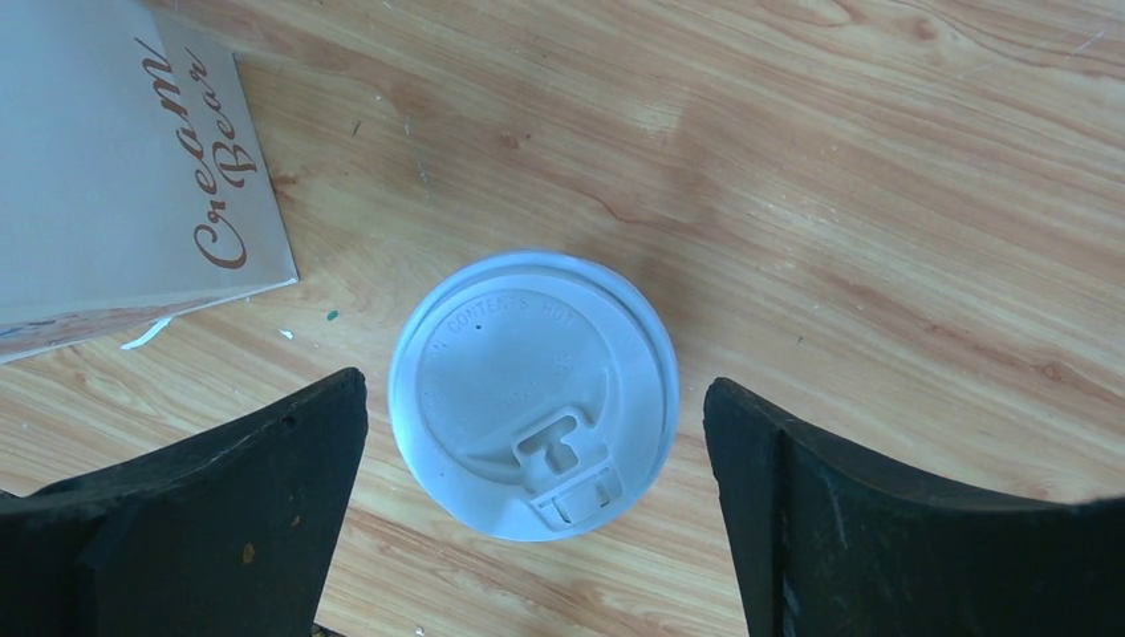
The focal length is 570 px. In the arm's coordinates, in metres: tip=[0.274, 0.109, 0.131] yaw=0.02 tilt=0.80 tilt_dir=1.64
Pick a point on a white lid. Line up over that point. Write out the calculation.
White lid: pixel (532, 385)
Going straight down, the gripper lands at: (534, 384)
Gap right in the image ≈ 0.000 m
Gap up in the image ≈ 0.000 m
Image right, in the arm's axes = (cos(yaw), sin(yaw)) = (cos(0.02), sin(0.02)) = (1.000, 0.020)
Image up, in the arm's axes = (-sin(yaw), cos(yaw)) = (-0.020, 1.000)
Move = gap right × image right + gap up × image up = 0.000 × (1.000, 0.020) + 0.000 × (-0.020, 1.000) = (0.000, 0.000) m
Target = tip + move = (0.274, 0.109) + (0.000, 0.000) = (0.274, 0.109) m
Length of the move = √(0.000² + 0.000²) = 0.000 m
Lined up before the move (within 0.02 m)? 0.000 < 0.02, so yes
